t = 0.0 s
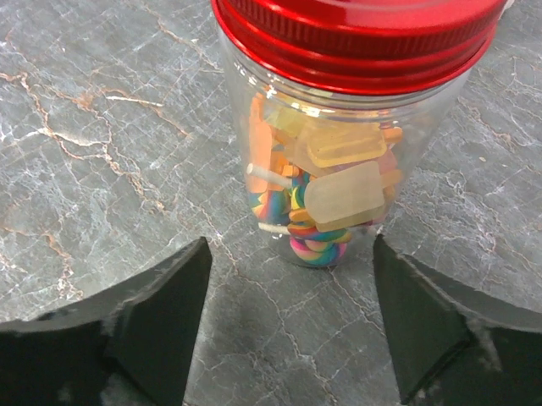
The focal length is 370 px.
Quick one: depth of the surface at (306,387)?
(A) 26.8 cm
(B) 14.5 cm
(B) 14.5 cm
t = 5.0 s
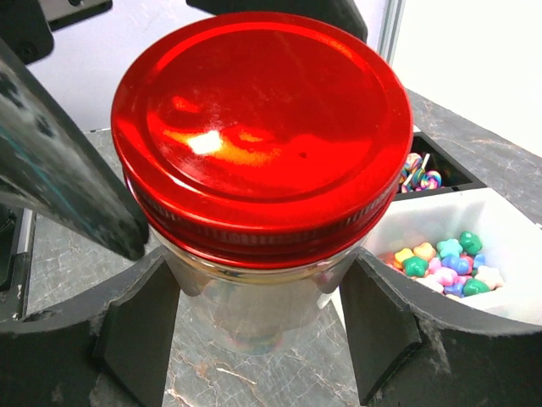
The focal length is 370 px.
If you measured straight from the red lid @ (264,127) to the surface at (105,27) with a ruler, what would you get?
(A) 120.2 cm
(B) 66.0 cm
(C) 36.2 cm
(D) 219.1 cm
(B) 66.0 cm
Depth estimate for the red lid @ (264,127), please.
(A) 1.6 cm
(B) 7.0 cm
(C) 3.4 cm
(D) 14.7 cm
(B) 7.0 cm
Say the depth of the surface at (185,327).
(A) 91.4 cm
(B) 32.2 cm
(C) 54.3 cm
(B) 32.2 cm
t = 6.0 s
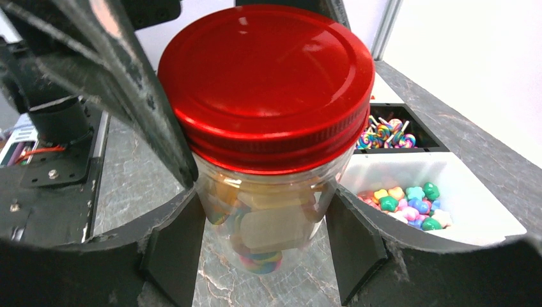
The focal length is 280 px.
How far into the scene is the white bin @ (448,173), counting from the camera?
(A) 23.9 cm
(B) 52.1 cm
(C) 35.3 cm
(C) 35.3 cm
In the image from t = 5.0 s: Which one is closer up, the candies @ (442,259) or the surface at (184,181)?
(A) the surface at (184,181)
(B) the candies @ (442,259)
(A) the surface at (184,181)
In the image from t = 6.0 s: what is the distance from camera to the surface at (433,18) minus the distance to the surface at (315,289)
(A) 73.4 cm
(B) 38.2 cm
(B) 38.2 cm
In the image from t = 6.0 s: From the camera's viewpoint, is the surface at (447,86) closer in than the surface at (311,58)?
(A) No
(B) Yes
(A) No
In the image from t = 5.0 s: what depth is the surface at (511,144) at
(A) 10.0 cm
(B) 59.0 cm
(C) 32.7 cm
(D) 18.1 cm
(B) 59.0 cm
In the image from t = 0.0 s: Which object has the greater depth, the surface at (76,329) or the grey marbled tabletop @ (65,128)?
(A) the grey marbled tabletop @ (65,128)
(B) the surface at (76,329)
(A) the grey marbled tabletop @ (65,128)
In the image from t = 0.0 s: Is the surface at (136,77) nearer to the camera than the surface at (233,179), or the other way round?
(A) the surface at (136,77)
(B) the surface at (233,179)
(B) the surface at (233,179)
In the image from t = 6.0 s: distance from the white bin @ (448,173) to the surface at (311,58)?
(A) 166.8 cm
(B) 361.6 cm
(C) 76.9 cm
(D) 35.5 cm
(D) 35.5 cm
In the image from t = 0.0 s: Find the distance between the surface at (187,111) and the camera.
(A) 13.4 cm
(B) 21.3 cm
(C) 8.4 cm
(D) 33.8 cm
(B) 21.3 cm
